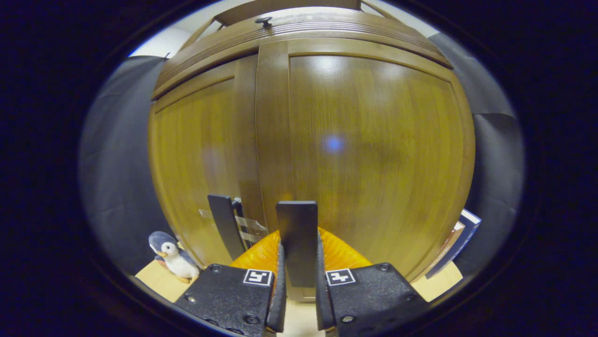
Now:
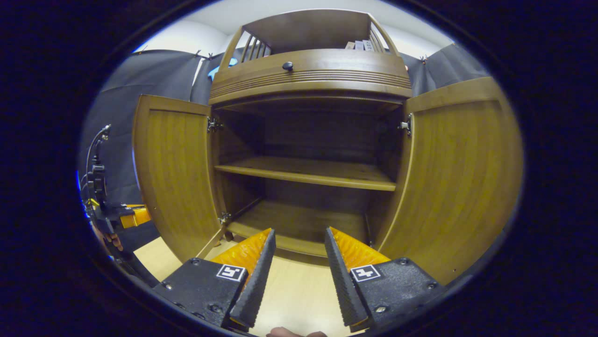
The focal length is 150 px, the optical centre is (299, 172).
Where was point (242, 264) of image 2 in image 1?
on the gripper
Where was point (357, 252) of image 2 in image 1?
on the gripper
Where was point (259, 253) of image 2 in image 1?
on the gripper
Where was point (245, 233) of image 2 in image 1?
hidden
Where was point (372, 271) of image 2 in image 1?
on the gripper
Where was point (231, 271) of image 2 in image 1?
on the gripper
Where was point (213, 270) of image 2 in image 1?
on the gripper
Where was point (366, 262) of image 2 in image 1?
on the gripper
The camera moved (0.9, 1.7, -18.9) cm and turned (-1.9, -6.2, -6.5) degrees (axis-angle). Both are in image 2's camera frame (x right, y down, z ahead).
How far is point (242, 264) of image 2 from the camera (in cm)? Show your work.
Match in image 1: it moves with the camera, so can't triangulate
Depth ~ 7.8 cm
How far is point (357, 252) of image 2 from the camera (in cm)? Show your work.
Match in image 1: it moves with the camera, so can't triangulate
Depth ~ 9.3 cm
